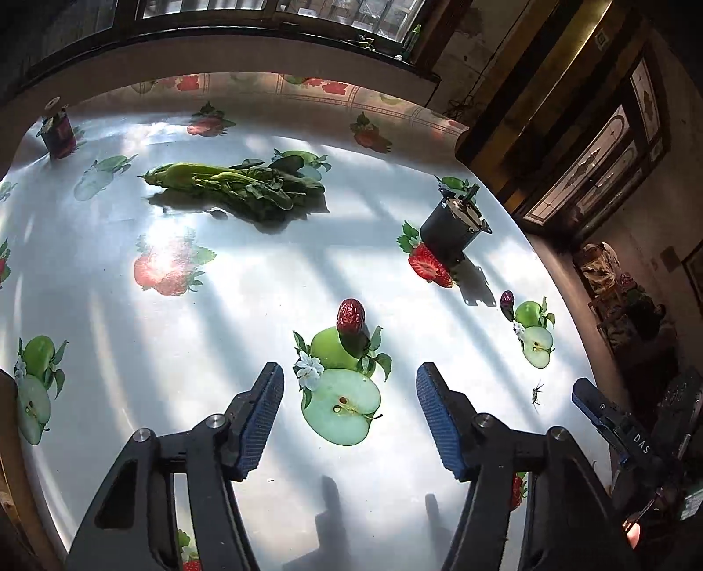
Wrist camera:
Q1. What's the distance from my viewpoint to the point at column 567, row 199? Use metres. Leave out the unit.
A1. 1.972

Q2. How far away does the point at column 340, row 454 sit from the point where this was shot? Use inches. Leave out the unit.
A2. 6.3

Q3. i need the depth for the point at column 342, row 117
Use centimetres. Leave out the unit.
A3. 38.1

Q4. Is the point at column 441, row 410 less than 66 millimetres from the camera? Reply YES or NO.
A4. NO

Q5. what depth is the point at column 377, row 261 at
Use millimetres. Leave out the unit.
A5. 262

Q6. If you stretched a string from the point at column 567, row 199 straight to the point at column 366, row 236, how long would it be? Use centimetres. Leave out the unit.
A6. 293.4

